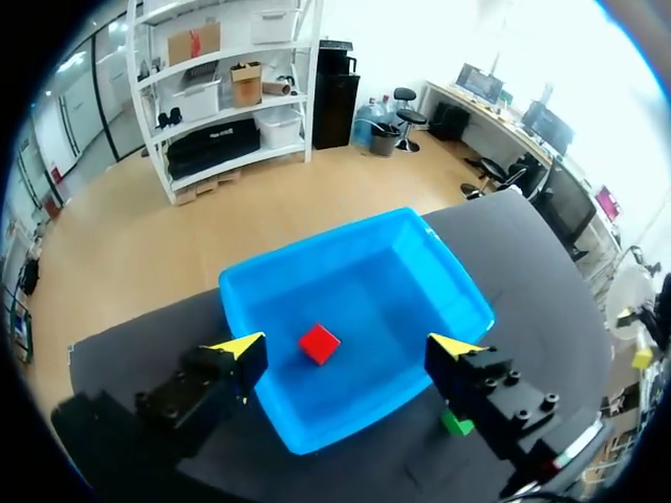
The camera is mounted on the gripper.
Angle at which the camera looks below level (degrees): 54
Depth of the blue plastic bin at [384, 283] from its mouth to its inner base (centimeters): 7.0
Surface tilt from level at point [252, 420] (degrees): 0
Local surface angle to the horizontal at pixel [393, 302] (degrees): 1
